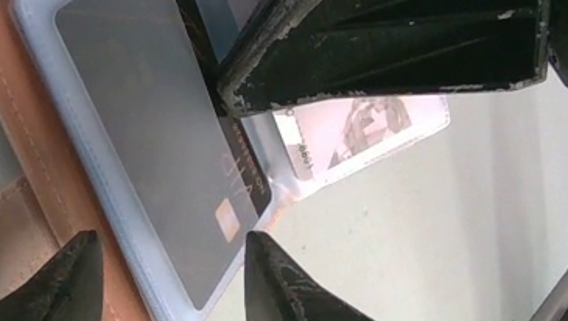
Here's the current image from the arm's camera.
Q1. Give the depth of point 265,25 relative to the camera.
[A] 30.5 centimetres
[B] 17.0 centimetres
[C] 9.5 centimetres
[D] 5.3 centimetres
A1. B

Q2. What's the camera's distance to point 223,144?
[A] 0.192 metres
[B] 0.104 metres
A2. A

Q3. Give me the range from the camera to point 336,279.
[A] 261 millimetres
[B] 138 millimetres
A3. A

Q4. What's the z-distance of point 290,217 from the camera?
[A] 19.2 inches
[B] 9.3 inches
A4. B

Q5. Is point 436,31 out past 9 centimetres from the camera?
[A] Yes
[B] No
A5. A

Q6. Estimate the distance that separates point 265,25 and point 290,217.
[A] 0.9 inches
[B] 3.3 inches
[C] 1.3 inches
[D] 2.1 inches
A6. B

